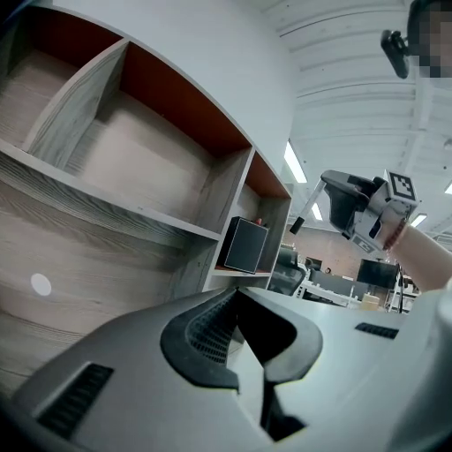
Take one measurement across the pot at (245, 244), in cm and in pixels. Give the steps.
True span ≈ 11.5 cm
Opposite edges: (235, 269), (251, 222)
Span in pixels = √((251 - 235)² + (269 - 222)²) = 50 px
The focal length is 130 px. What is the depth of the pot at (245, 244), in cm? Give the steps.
Distance from the camera = focal length · true span / span in pixels = 130 · 11.5 / 50 = 29.9 cm
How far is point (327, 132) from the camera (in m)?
1.409
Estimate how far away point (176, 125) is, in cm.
25.6
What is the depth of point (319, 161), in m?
2.014
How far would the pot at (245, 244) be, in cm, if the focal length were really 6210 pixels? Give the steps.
Distance from the camera = focal length · true span / span in pixels = 6210 · 11.5 / 50 = 1428.3 cm
